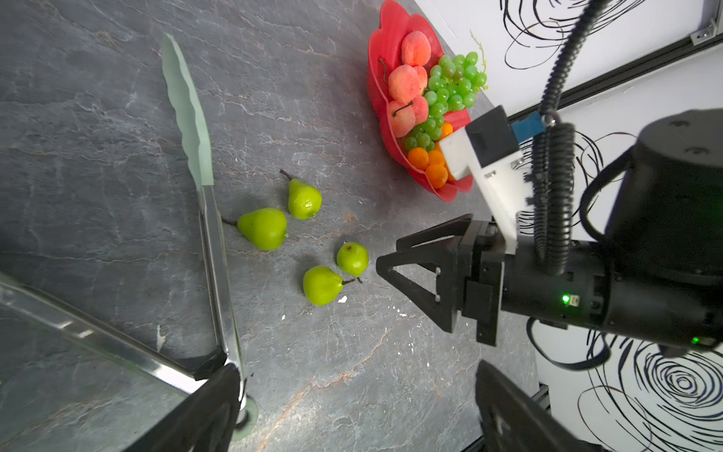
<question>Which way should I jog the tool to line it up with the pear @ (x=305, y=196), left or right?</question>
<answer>The answer is left.</answer>
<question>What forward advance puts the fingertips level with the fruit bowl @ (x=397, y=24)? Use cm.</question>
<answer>Approximately 35.4 cm.</answer>
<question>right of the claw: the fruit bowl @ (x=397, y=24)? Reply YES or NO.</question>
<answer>YES</answer>
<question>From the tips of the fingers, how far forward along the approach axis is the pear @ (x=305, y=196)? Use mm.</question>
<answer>Roughly 139 mm ahead of the tips.</answer>
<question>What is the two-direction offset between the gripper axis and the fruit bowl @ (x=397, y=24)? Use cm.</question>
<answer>Move 5.3 cm right and 16.3 cm up.</answer>
